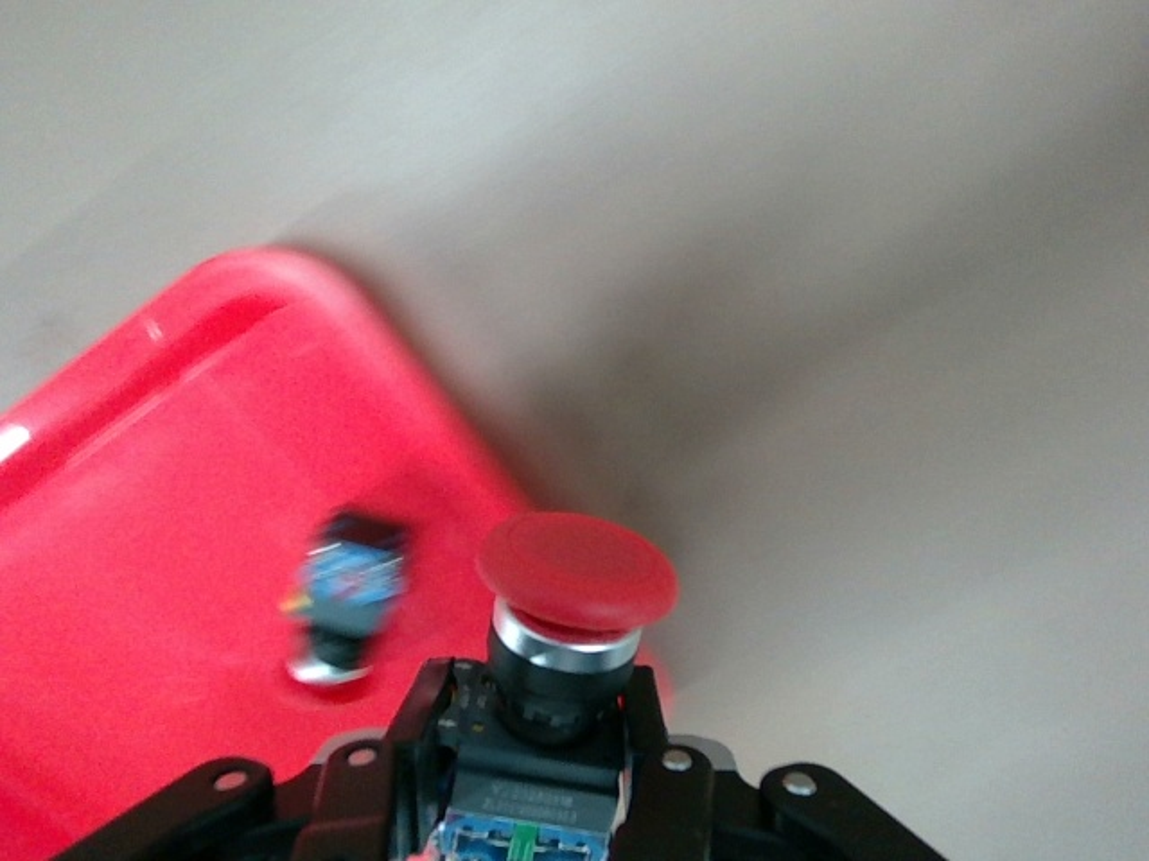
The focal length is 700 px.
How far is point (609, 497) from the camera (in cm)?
29.7
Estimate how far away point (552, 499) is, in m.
0.30
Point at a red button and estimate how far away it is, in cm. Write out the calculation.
Pixel: (580, 573)
Edges: (480, 567), (675, 582)
Apparent size = sqrt((675 - 480)**2 + (582 - 567)**2) = 196 px
Physical size ~ 3.9 cm
Depth = focal length * physical size / apparent size = 700 * 3.9 / 196 = 13.9 cm
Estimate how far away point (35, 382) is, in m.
0.27
